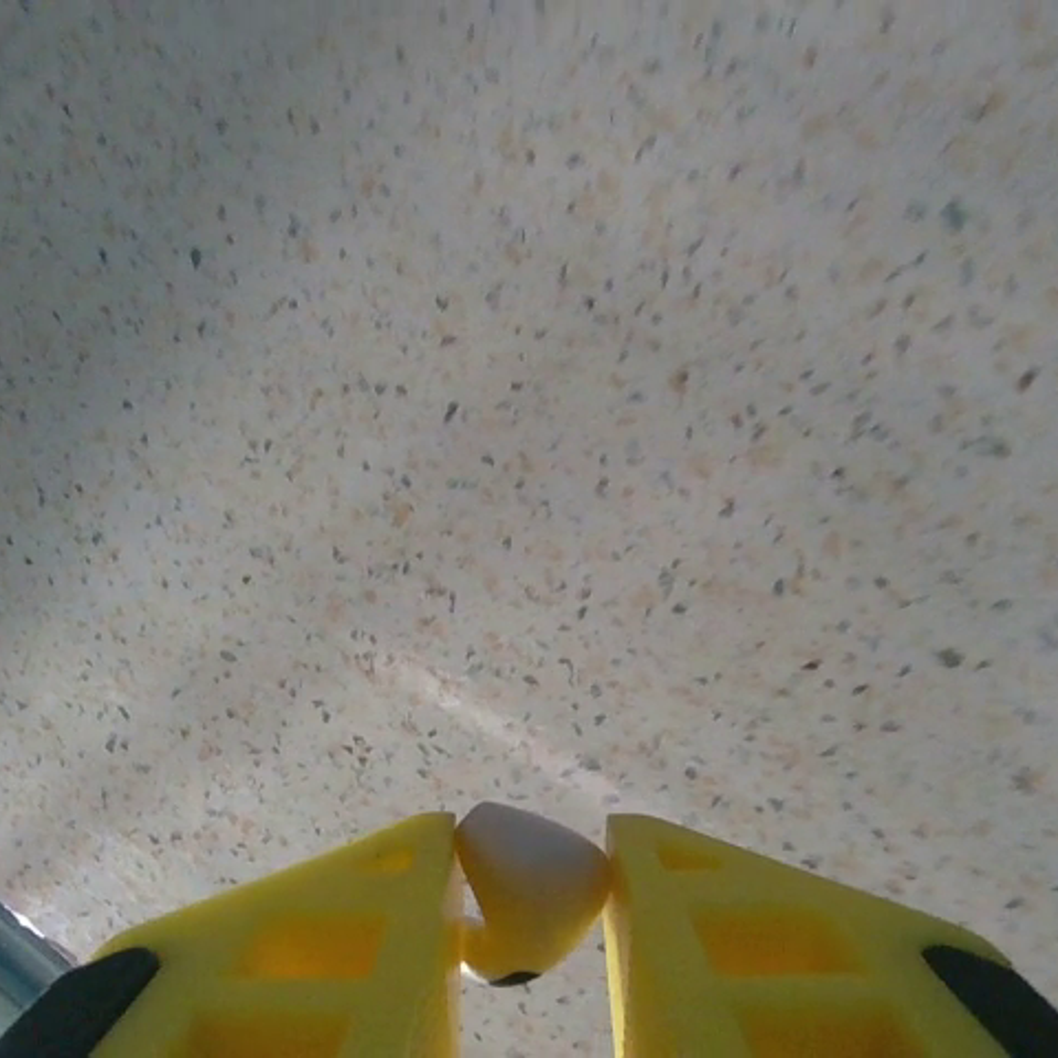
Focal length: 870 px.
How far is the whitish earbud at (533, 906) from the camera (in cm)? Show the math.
True size ~ 1.6 cm
Edge pixels: (533, 814), (533, 977)
Apparent size = 977 - 814 = 163 px
Depth = focal length * true size / apparent size = 870 * 1.6 / 163 = 8.5 cm
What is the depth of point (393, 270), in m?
0.179
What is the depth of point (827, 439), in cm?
15.2
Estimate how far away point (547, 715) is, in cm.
17.8
